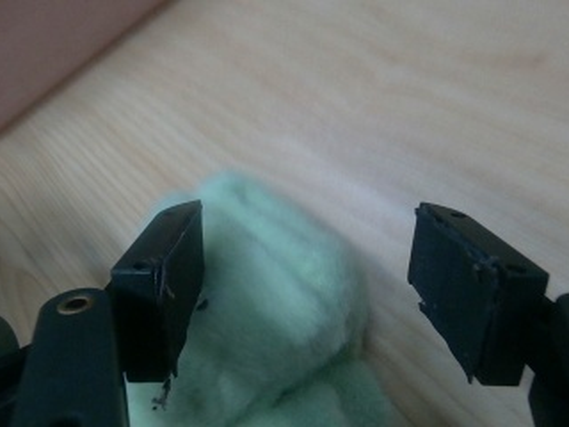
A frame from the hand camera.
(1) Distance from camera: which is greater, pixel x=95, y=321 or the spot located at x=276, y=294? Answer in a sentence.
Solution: The spot located at x=276, y=294 is farther.
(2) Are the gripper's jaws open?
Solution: Yes, there is a wide gap between the jaws.
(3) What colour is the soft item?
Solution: The soft item is pale green.
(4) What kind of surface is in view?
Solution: It is a light surface with a wood grain.
